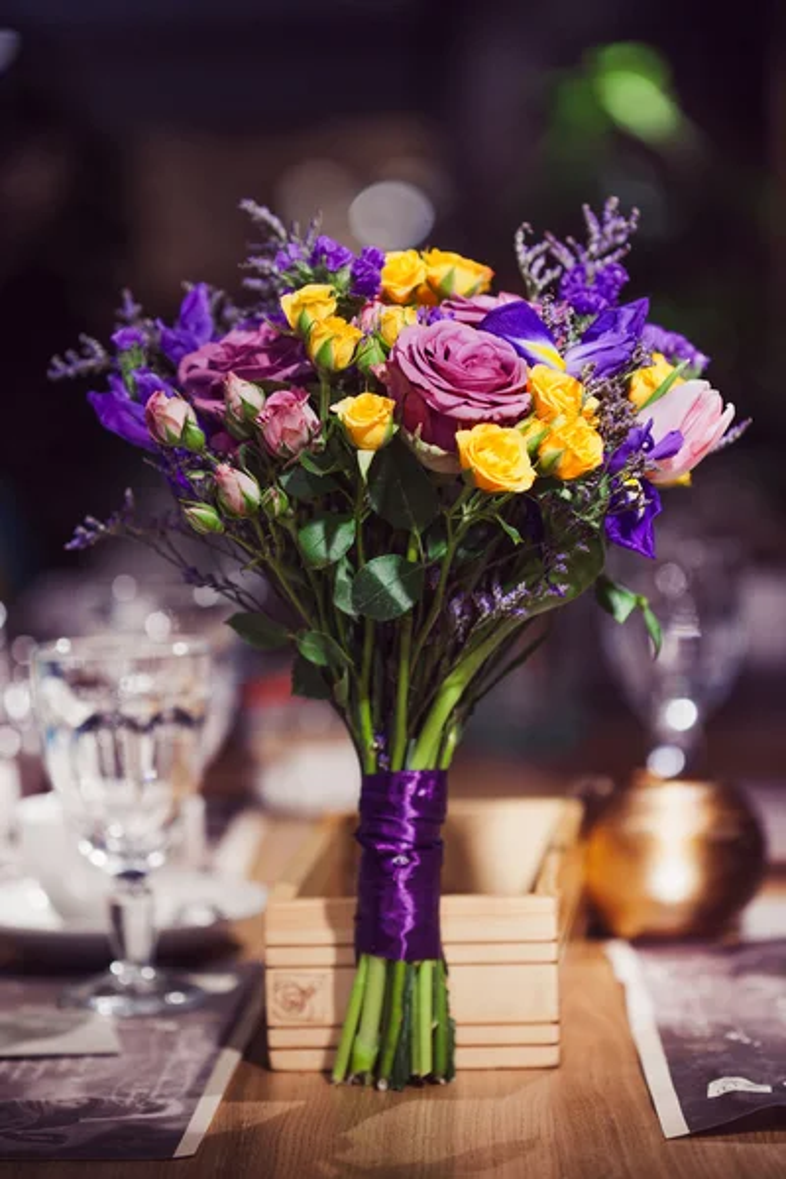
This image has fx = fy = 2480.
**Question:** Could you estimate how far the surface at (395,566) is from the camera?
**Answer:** It's roughly 93.4 centimetres from the lens.

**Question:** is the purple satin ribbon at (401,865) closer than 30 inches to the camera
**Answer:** No.

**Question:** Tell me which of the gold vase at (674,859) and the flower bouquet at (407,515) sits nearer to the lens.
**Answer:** The flower bouquet sits closer.

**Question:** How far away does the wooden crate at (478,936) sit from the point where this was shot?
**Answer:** It's roughly 99.8 centimetres from the lens.

